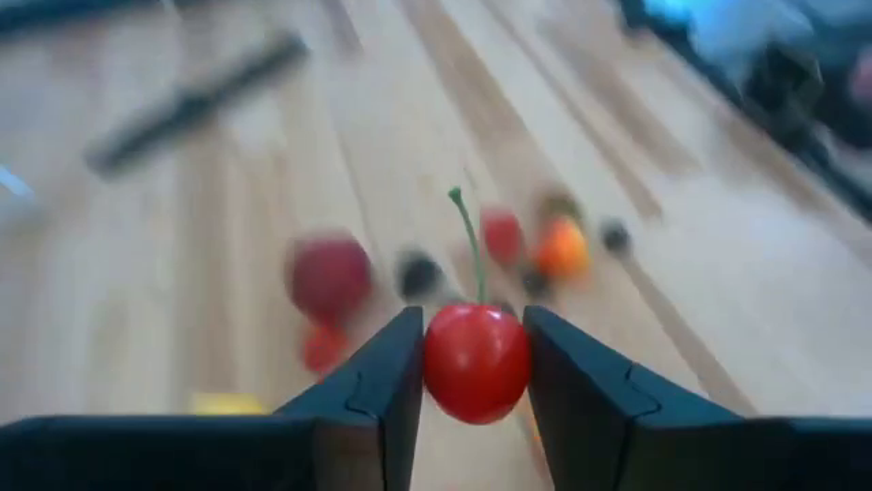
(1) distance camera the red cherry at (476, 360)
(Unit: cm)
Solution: 8.5 centimetres
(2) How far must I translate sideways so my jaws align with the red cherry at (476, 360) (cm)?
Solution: 0.3 centimetres to the left
